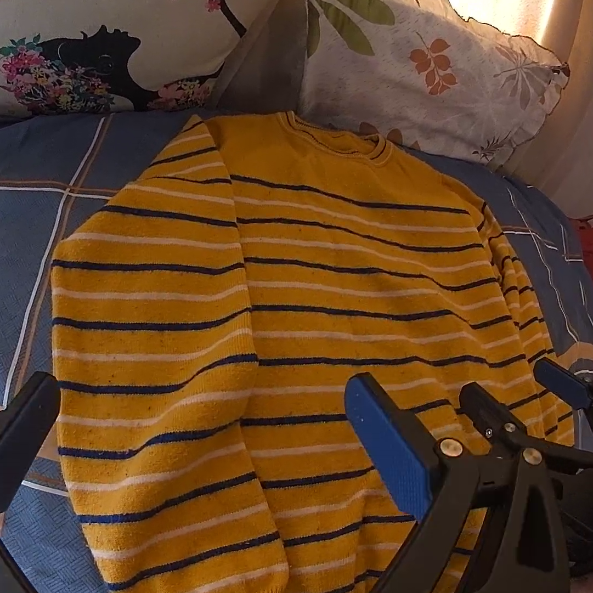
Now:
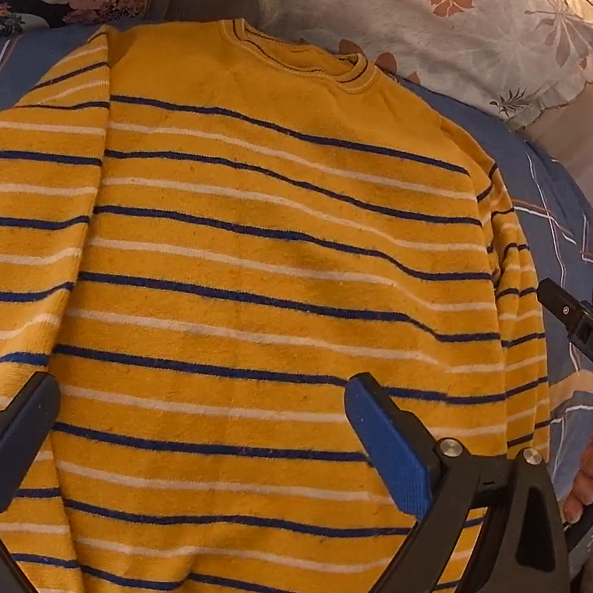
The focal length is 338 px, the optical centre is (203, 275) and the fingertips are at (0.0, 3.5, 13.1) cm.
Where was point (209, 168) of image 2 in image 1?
[310, 229]
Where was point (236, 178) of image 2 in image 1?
[328, 235]
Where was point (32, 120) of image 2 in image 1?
[178, 189]
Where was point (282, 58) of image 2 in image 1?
[329, 144]
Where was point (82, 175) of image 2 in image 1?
[227, 234]
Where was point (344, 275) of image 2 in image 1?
[408, 291]
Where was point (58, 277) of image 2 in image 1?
[235, 307]
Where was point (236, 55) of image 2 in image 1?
[301, 143]
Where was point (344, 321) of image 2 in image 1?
[413, 321]
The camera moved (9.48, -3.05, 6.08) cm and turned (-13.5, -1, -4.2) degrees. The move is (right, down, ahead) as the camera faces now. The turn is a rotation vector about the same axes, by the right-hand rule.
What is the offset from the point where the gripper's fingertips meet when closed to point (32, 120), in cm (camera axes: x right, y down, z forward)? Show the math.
In image 1: (178, 189)
Lens distortion: too large to triangulate
Depth ≈ 17.0 cm
Right of the camera ≈ -10.3 cm
Down from the camera ≈ -9.3 cm
From the fingertips = (right, down, depth) - fingertips = (-10.3, -9.3, 17.0) - (0.0, 3.5, 13.1) = (-10.3, -12.8, 3.9) cm
If I closed now, would that point be between the fingertips? no
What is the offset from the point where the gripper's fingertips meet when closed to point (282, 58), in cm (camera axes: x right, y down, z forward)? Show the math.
In image 1: (329, 144)
Lens distortion: too large to triangulate
Depth ≈ 23.9 cm
Right of the camera ≈ 6.7 cm
Down from the camera ≈ -18.5 cm
From the fingertips = (right, down, depth) - fingertips = (6.7, -18.5, 23.9) - (0.0, 3.5, 13.1) = (6.7, -22.0, 10.8) cm
If I closed now, would that point be between the fingertips? no
